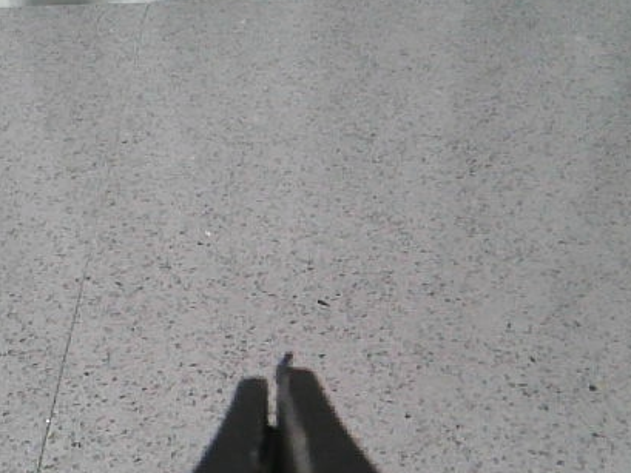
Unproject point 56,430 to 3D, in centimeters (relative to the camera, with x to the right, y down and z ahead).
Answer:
(-11.1, 8.3, 32.0)

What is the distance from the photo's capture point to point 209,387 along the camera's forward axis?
339 mm

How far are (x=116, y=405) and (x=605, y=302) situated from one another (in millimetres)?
237

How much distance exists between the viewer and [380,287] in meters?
0.387

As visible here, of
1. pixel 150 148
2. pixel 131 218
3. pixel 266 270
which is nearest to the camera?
pixel 266 270

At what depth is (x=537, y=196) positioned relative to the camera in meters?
0.443

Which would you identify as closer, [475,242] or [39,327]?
[39,327]

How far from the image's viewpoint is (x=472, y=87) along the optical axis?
0.532 meters

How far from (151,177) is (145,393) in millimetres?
159

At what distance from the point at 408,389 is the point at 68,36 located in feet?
1.336

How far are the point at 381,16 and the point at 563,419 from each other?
0.381m

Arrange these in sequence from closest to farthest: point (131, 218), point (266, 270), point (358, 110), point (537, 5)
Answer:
point (266, 270)
point (131, 218)
point (358, 110)
point (537, 5)

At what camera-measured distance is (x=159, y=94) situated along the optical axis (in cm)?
52.2

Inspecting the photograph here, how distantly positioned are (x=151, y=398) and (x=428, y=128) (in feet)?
0.847

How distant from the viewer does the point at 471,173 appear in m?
0.459

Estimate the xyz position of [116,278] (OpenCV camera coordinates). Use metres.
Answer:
(-0.103, 0.022, 0.388)

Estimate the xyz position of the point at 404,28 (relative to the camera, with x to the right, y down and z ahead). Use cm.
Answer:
(6.9, -16.2, 59.6)

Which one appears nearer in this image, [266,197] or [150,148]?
[266,197]

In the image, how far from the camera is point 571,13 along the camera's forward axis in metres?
0.617

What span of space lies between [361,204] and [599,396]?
0.161 m

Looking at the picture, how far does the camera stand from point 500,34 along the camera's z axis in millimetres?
590

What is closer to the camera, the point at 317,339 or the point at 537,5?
the point at 317,339

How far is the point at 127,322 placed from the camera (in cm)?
36.6
